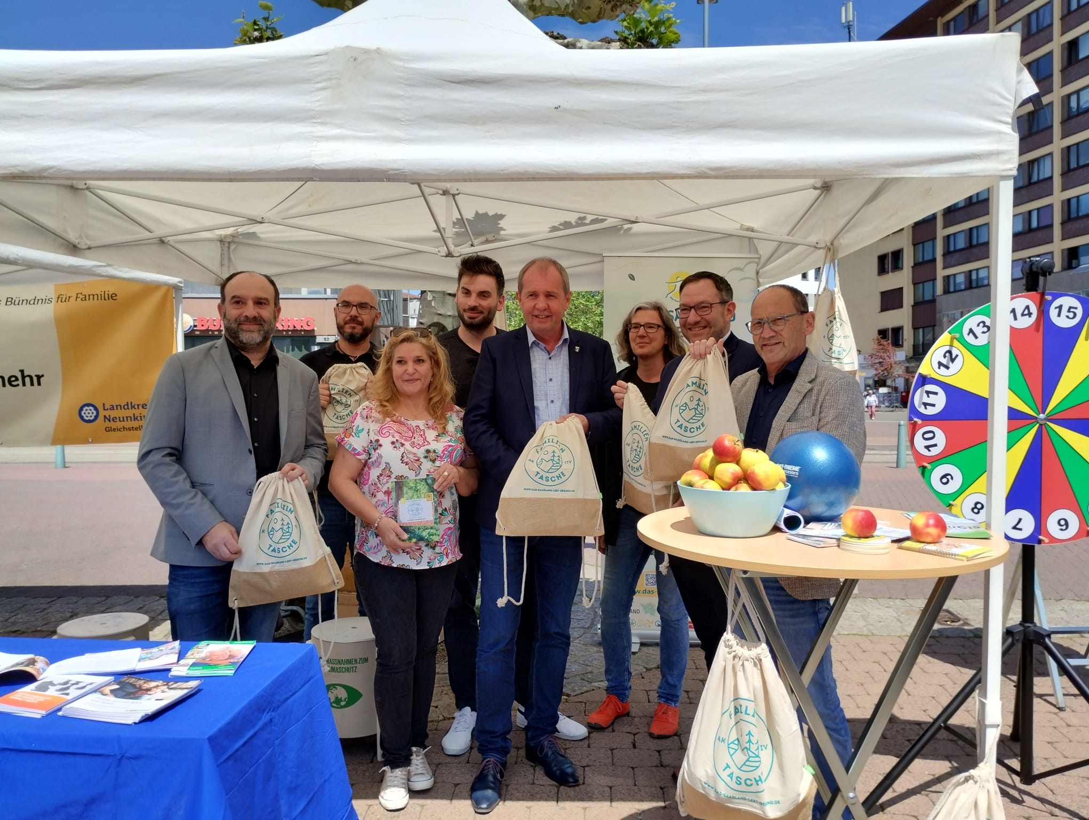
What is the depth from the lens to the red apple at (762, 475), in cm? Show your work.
Edge pixels: (745, 477), (784, 477)
True span parallel to the image plane ≈ 10.6 cm
Span in pixels = 784 − 745 = 39 px
Focal length ≈ 750 px
Distance from the camera = focal length × true span ÷ span in pixels = 750 × 10.6 ÷ 39 = 203.8 cm
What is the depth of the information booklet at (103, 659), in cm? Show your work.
Edge pixels: (45, 672), (179, 653)
True span parallel to the image plane ≈ 34.6 cm
Span in pixels = √((179 − 45)² + (672 − 653)²) = 135 px
Distance from the camera = focal length × true span ÷ span in pixels = 750 × 34.6 ÷ 135 = 192.2 cm
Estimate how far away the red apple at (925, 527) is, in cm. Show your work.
Edge pixels: (909, 527), (946, 527)
True span parallel to the image plane ≈ 10.1 cm
Span in pixels = 946 − 909 = 37 px
Distance from the camera = focal length × true span ÷ span in pixels = 750 × 10.1 ÷ 37 = 204.7 cm
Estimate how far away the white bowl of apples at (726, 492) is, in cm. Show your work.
Edge pixels: (678, 486), (788, 486)
True span parallel to the image plane ≈ 30.2 cm
Span in pixels = 788 − 678 = 110 px
Distance from the camera = focal length × true span ÷ span in pixels = 750 × 30.2 ÷ 110 = 205.9 cm
